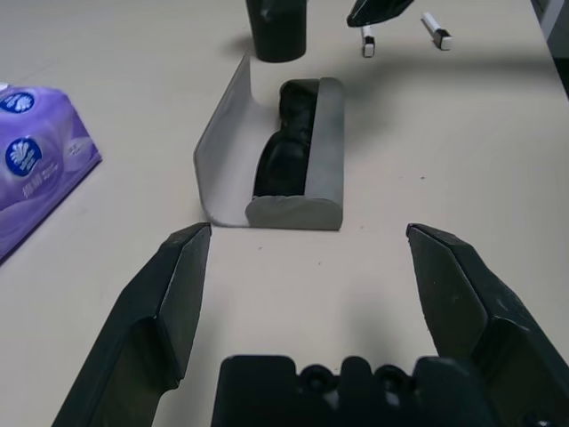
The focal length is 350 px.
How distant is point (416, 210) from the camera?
0.211m

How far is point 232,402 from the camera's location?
0.058 metres

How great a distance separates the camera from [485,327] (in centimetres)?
7.7

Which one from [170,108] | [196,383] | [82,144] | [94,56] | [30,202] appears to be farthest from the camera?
[94,56]

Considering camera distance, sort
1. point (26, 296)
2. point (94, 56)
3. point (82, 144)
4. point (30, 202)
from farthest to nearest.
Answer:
point (94, 56), point (82, 144), point (30, 202), point (26, 296)

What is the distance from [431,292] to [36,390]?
17.3 cm

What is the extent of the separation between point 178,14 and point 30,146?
46.0cm

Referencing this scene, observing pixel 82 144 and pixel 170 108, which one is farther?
pixel 170 108

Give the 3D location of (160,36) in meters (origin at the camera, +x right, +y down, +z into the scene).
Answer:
(-0.180, -0.255, 0.503)

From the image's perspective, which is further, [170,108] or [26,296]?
[170,108]

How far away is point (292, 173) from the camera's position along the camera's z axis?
212mm

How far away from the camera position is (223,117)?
240 millimetres

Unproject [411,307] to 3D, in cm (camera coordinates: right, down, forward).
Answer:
(6.0, 4.5, 16.6)

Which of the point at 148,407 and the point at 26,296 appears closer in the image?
the point at 148,407

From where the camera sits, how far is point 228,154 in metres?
0.257

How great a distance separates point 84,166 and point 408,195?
23.6 cm

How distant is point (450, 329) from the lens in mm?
91

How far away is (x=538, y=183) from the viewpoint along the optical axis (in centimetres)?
21.7

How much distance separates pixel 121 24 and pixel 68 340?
56.6 cm

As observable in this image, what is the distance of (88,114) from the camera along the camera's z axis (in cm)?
34.7

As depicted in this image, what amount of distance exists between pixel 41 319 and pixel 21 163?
3.94 inches

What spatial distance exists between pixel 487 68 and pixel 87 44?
527 millimetres

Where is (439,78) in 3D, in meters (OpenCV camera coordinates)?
(0.145, -0.127, 0.329)
